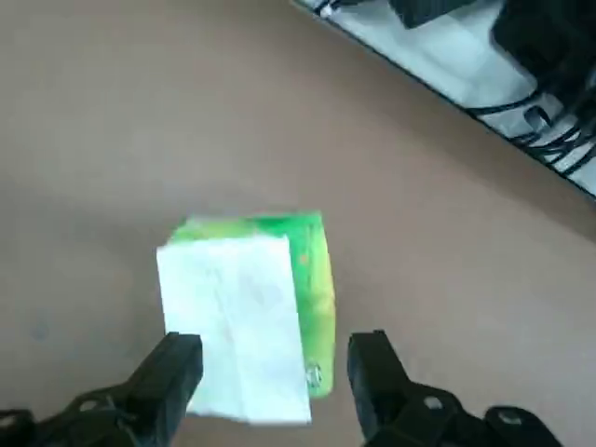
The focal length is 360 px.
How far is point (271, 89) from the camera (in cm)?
29.2
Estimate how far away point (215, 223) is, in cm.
23.5
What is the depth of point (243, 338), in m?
0.223
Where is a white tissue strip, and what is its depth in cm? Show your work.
Location: (228, 293)
Edge pixels: (221, 239), (244, 420)
Apparent size = √((244 − 221)² + (420 − 239)²) = 182 px
Physical size ≈ 11.4 cm
Distance from the camera = focal length × physical size ÷ apparent size = 360 × 11.4 ÷ 182 = 22.5 cm
